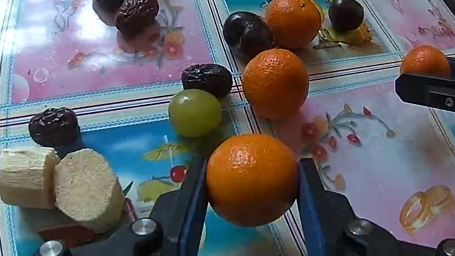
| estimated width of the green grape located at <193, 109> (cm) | 2.6 |
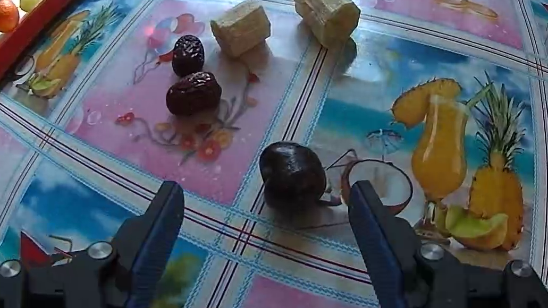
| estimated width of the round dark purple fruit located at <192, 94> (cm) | 2.0 |
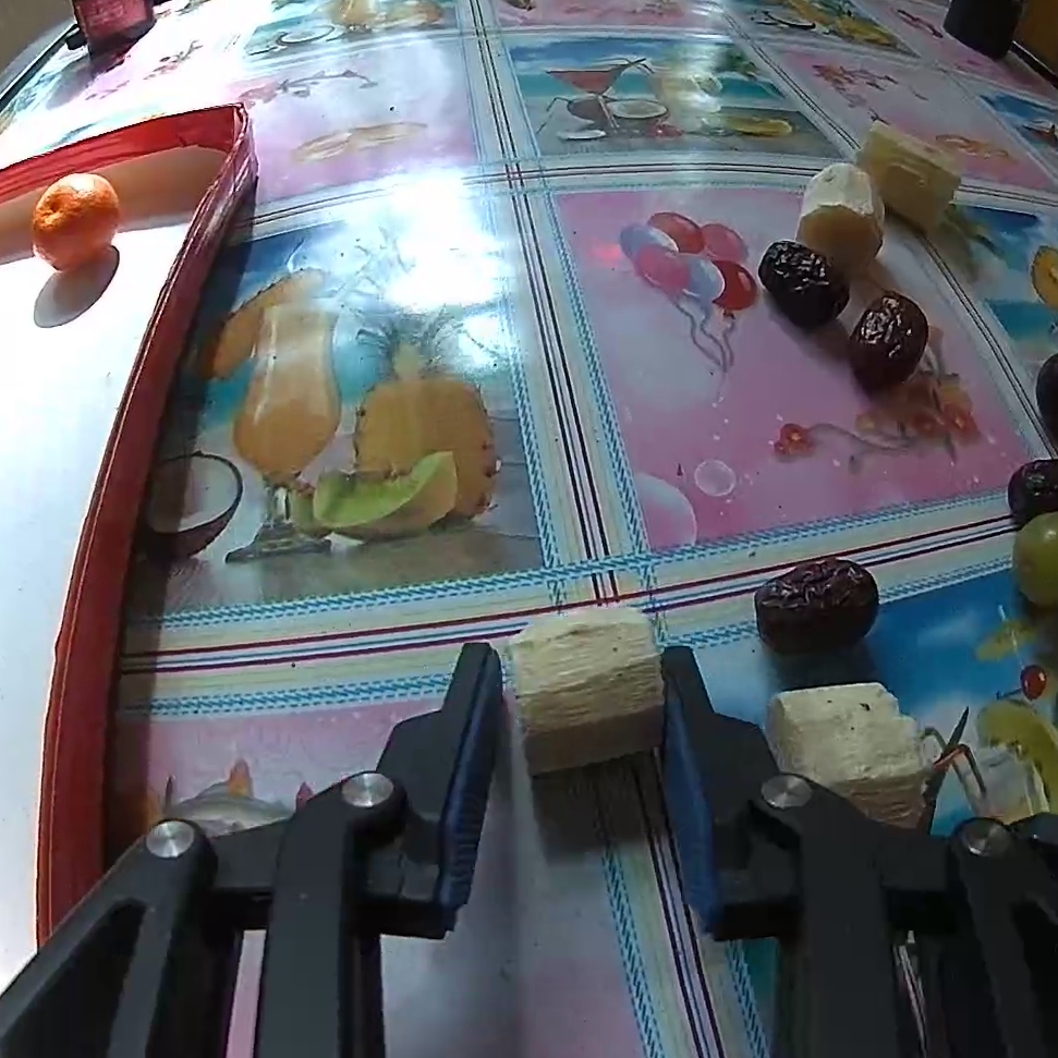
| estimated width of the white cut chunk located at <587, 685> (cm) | 2.4 |
